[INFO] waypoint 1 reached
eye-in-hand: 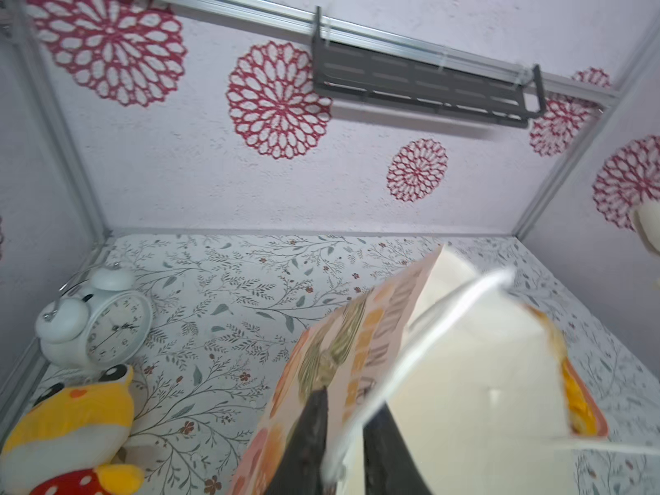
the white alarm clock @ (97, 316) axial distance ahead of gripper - 21.5 centimeters
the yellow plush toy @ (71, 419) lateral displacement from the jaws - 28.2 centimeters left
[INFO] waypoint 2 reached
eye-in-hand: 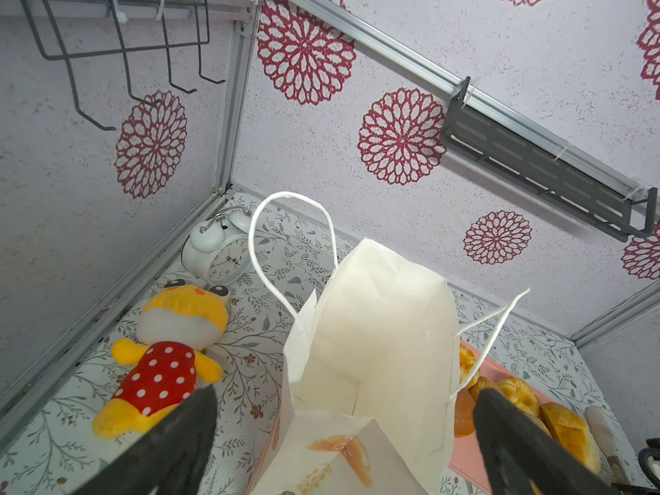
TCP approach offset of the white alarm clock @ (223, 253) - 35.5 centimeters
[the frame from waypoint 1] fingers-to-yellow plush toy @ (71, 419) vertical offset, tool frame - 19.4 centimeters down
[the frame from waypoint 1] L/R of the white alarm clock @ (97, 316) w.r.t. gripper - left
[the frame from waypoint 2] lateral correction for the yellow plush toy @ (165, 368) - left
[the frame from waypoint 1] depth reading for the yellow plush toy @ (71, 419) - 28.9 centimeters
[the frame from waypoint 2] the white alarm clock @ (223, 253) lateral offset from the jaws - 19.9 centimeters left
